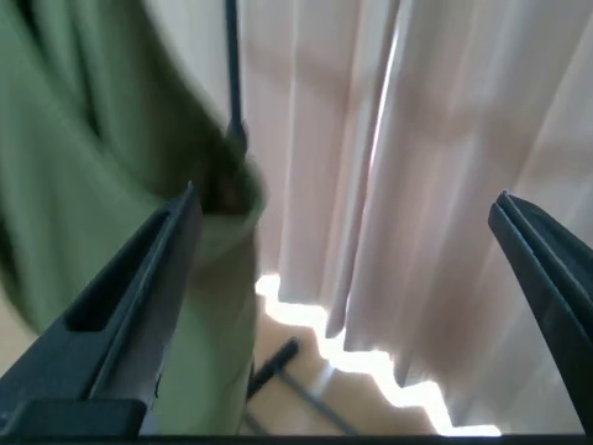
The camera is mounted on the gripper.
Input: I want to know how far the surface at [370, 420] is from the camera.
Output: 1056 mm
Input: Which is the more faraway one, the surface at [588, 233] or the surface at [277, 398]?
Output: The surface at [277, 398]
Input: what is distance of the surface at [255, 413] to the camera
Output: 1081 mm
